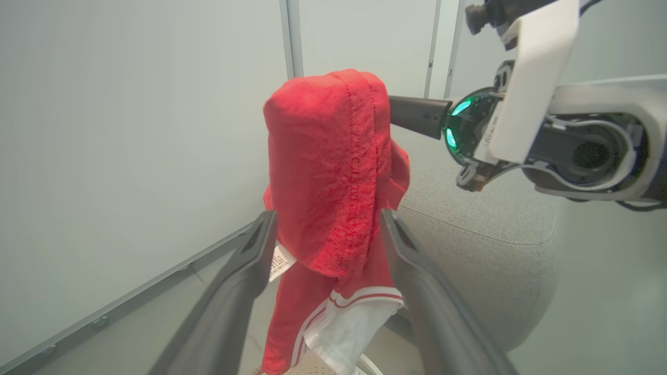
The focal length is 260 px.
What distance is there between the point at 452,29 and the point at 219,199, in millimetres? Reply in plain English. The vector from the point at 452,29 to the point at 219,199 has a length of 1511 millimetres.
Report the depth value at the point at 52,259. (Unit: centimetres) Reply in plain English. The point at 52,259 sits 50.3 centimetres from the camera.
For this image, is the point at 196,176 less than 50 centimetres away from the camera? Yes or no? no
